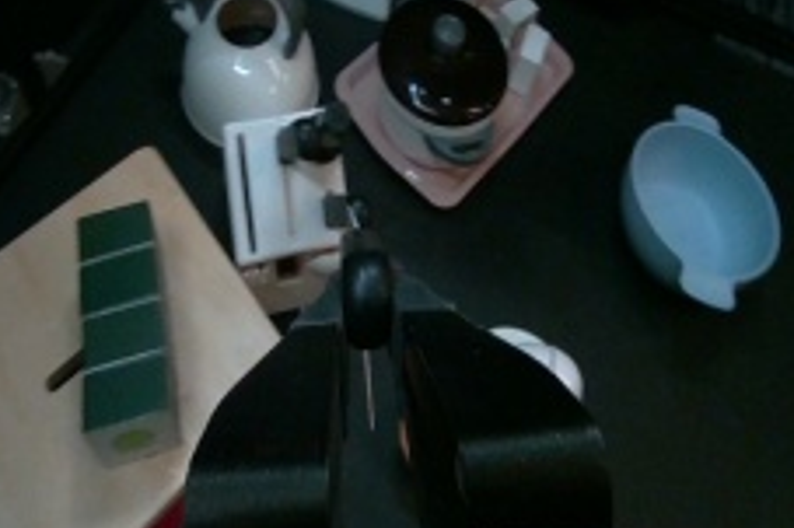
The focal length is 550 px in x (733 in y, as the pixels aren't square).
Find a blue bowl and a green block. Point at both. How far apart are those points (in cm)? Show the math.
Blue bowl: pixel (697, 204), depth ≈ 49.7 cm
Green block: pixel (131, 323), depth ≈ 25.9 cm
Difference in the image plane ≈ 43.0 cm
Depth difference = 49.7 − 25.9 = 23.8 cm
Straight-line distance = √(difference in the image plane² + depth difference²) = √(43.0² + 23.8²) = 49.1 cm
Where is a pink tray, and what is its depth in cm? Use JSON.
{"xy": [540, 96], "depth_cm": 54.6}
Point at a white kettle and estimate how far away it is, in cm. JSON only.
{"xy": [239, 61], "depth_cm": 45.2}
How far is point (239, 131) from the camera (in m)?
0.329
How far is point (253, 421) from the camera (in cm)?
8.3
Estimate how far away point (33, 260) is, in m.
0.303
